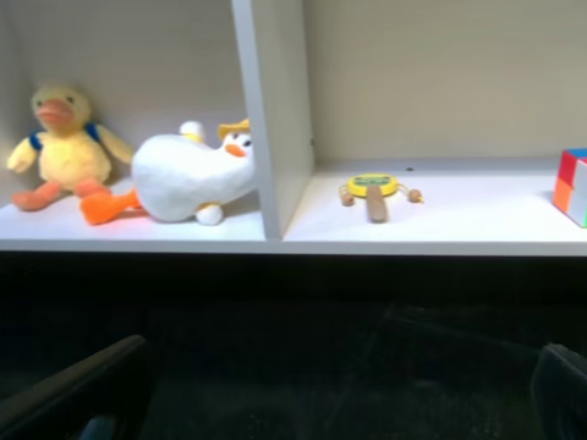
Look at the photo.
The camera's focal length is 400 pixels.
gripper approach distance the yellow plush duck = 30.5 cm
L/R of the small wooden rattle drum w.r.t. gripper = Right
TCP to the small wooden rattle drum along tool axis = 28.5 cm
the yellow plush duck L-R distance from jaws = Left by 27.9 cm
